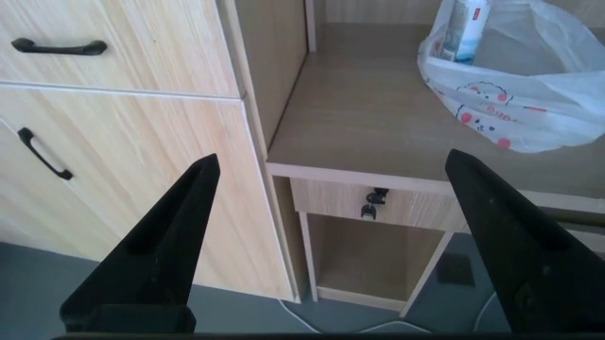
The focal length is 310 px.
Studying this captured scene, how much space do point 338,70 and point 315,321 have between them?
73.1 centimetres

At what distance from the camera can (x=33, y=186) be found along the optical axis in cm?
62.9

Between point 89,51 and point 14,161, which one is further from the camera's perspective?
point 14,161

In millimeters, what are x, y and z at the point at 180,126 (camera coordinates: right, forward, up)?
(-170, 418, 66)

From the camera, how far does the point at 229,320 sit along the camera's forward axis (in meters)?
0.931

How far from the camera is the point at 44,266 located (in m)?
1.005

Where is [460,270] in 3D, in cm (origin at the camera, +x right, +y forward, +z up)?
(50.6, 100.2, -31.4)

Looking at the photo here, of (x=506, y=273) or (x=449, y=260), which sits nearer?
(x=506, y=273)

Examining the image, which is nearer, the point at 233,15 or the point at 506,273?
the point at 506,273

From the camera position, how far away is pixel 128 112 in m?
0.416

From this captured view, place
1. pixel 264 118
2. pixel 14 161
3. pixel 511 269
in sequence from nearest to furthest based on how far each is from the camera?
pixel 511 269
pixel 264 118
pixel 14 161

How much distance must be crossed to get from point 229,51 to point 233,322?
2.792 feet

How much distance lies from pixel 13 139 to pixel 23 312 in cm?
73.1

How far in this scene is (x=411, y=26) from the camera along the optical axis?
0.669m

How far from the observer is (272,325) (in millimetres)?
923

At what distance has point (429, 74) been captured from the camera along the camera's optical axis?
0.514 meters

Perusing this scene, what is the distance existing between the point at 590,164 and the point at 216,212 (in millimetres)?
585

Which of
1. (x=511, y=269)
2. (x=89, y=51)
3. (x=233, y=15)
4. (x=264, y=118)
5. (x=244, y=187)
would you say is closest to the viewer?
(x=511, y=269)

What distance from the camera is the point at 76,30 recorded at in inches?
13.12

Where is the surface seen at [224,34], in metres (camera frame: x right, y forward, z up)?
(-0.081, 0.306, 0.140)

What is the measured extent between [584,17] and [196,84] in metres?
0.804

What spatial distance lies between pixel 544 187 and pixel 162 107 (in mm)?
511

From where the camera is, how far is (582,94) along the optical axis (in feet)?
1.237
